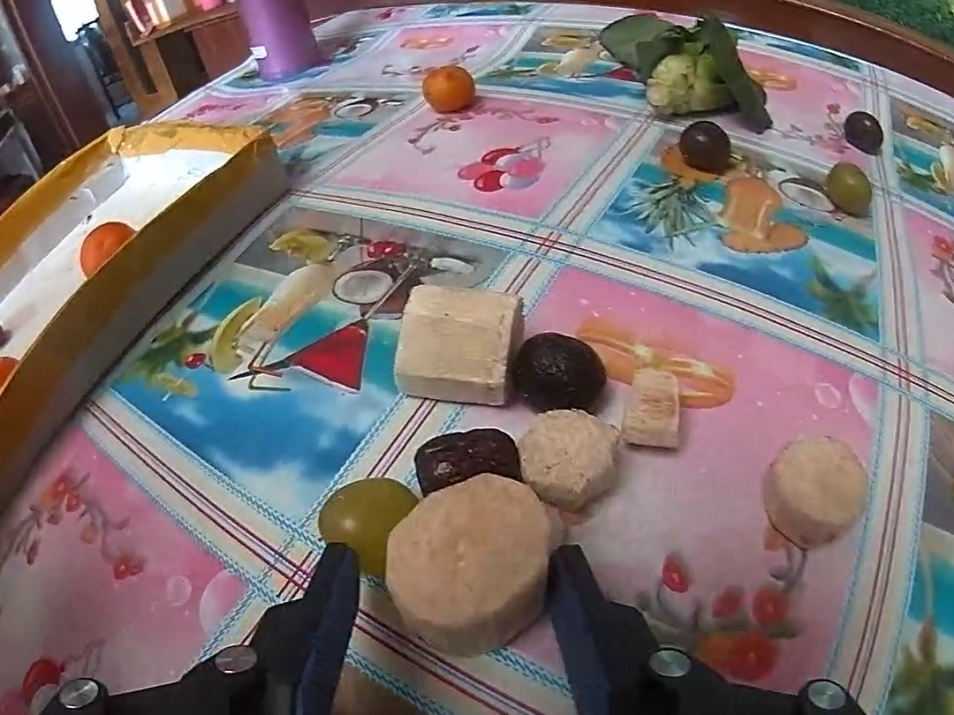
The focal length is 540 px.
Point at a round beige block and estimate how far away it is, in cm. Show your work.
Position in the image: (465, 580)
Endpoints: (394, 604), (556, 526)
Size in the image = sqrt((556 - 394)**2 + (604 - 526)**2) = 180 px
Physical size ~ 3.7 cm
Distance from the camera = focal length * physical size / size in the image = 540 * 3.7 / 180 = 11.1 cm
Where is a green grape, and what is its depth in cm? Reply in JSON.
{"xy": [364, 518], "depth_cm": 12.4}
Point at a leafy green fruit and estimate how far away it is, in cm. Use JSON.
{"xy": [691, 68], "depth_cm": 23.4}
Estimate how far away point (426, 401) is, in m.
0.165
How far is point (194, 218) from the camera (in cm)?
21.2
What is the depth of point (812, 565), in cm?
11.4
